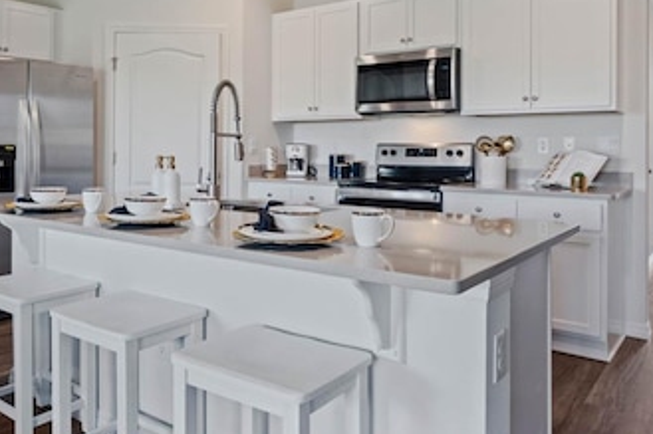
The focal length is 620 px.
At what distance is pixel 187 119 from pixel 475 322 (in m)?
3.50

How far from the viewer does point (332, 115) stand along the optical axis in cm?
461

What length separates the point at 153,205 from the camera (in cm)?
194

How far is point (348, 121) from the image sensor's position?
487 cm

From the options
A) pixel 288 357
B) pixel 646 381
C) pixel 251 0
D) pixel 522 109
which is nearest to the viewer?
pixel 288 357

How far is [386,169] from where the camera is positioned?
4574 millimetres

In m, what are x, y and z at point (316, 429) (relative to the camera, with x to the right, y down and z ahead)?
(-0.04, 0.60, 1.84)

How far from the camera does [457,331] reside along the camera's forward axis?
5.13 feet

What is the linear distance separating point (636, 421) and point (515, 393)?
4.16 feet

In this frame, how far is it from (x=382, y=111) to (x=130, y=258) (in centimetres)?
251

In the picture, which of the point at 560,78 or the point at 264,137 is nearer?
the point at 560,78

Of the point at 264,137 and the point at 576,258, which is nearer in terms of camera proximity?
the point at 576,258

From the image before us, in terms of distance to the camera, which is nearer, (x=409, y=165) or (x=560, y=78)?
(x=560, y=78)

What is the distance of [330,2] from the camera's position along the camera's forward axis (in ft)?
16.0

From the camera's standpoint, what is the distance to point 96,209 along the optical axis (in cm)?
215

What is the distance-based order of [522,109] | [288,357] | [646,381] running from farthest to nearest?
[522,109]
[646,381]
[288,357]

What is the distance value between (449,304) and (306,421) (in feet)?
1.44

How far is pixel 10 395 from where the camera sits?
105 inches

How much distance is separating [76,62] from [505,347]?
397 cm

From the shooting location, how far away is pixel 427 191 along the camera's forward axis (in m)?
3.91

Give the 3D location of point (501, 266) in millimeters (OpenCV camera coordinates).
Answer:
(366, 99, 1367)

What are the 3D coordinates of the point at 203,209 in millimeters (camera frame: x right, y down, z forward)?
(-388, -28, 1904)

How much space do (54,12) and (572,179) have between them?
383cm
